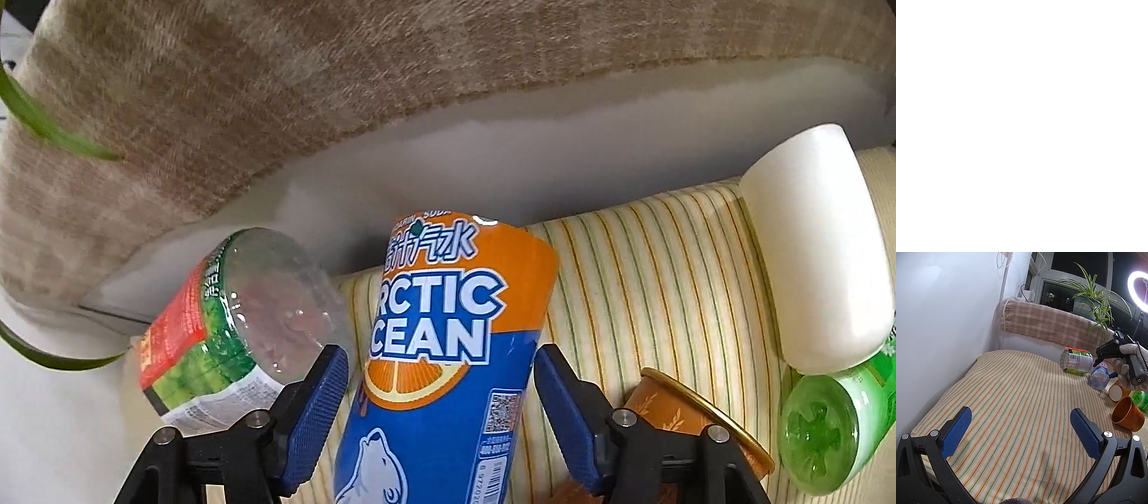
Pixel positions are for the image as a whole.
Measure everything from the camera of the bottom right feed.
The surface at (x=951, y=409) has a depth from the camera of 176 mm.
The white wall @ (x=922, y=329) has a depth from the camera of 153 mm.
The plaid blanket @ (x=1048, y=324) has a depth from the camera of 408 mm.
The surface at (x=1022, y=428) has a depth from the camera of 183 mm.
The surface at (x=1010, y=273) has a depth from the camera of 362 mm.
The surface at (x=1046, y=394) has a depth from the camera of 265 mm.
